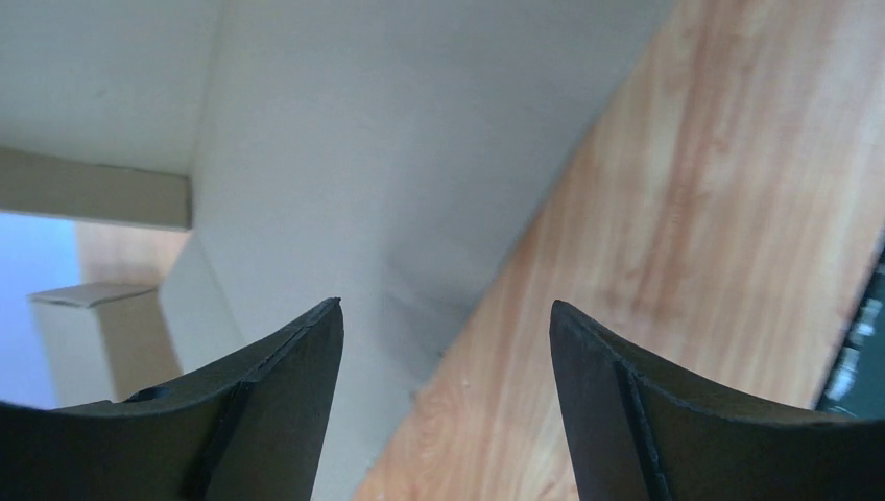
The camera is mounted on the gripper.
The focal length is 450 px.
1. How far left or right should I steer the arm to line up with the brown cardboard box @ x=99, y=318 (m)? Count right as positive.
-0.303
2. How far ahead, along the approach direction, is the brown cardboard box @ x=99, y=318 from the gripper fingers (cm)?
11.8
